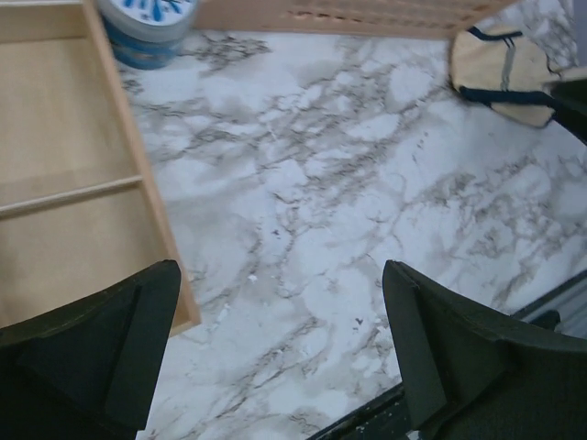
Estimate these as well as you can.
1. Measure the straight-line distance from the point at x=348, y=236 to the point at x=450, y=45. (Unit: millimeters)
Approximately 279 millimeters
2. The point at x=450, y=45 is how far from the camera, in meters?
Approximately 0.44 meters
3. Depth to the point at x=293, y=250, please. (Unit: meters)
Approximately 0.35 meters
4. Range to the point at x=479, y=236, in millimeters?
Approximately 474 millimeters
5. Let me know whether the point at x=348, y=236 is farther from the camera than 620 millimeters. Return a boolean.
False
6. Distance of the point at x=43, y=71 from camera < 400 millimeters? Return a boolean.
True
